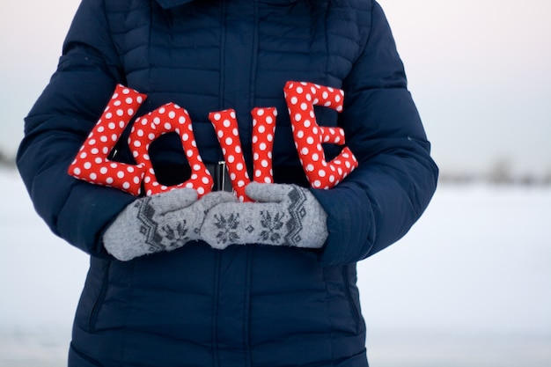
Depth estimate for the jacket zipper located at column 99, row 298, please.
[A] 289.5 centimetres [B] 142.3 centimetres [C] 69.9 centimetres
B

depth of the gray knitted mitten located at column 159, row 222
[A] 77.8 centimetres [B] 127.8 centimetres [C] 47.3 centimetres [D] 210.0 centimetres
B

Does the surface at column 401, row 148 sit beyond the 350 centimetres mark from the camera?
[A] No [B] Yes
A

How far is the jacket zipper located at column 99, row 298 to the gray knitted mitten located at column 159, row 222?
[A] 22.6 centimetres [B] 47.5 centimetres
A

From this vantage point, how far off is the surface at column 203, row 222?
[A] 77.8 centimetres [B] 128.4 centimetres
B

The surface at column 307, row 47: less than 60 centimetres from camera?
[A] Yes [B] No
B

